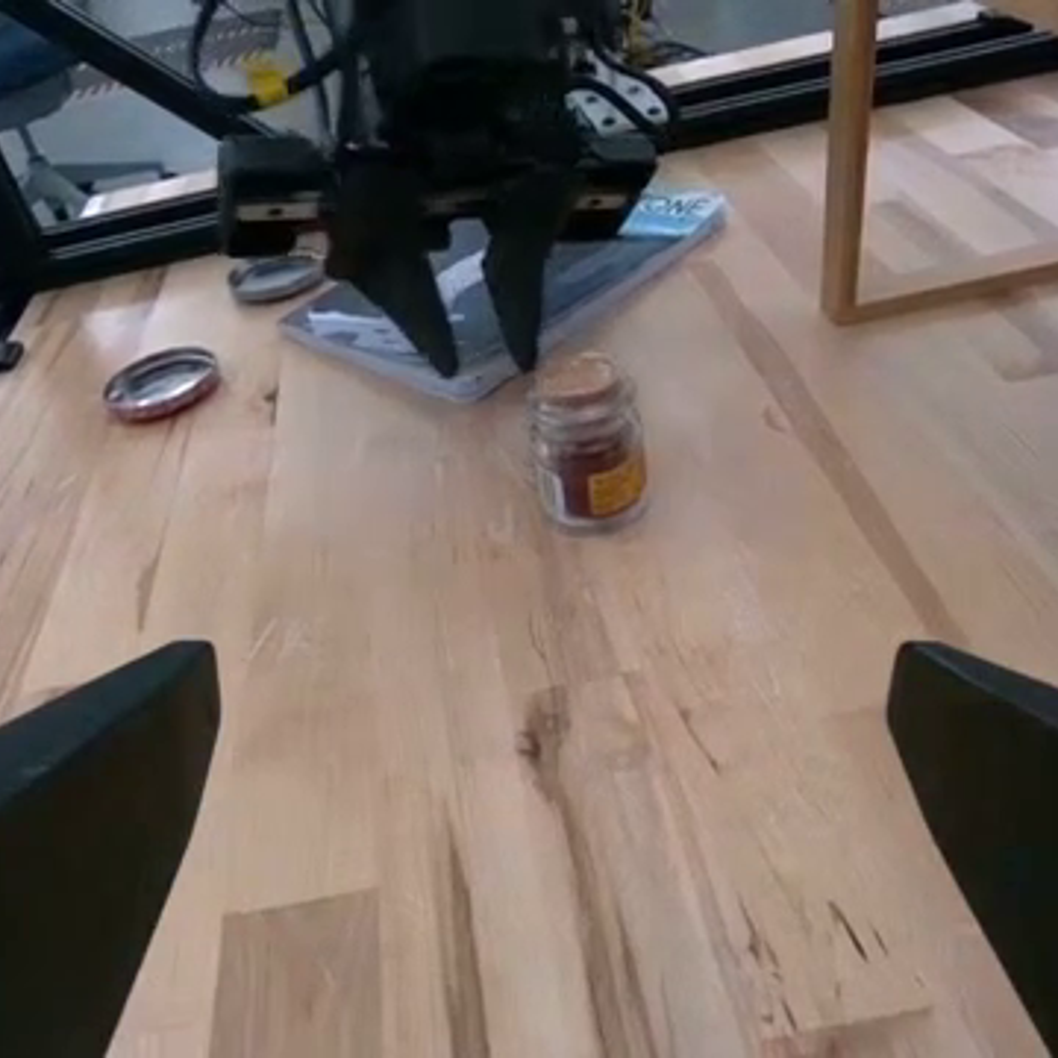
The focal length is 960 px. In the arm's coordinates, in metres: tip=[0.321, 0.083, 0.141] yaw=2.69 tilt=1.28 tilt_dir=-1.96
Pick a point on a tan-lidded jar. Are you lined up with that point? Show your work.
Tan-lidded jar: at (583, 415)
Where the gripper would land if lowered straight down: below the picture
Gap right in the picture ≈ 0.007 m
Gap up in the picture ≈ 0.211 m
Picture right, in the arm's axes = (cos(yaw), sin(yaw)) = (cos(2.69), sin(2.69)) = (-0.900, 0.436)
Picture up, in the arm's axes = (-sin(yaw), cos(yaw)) = (-0.436, -0.900)
Move = gap right × picture right + gap up × picture up = 0.007 × (-0.900, 0.436) + 0.211 × (-0.436, -0.900) = (-0.098, -0.187) m
Target = tip + move = (0.321, 0.083) + (-0.098, -0.187) = (0.223, -0.104) m
Distance to move = √((-0.098)² + (-0.187)²) = 0.211 m
Lined up (within 0.02 m)? 0.211 ≥ 0.02, so no
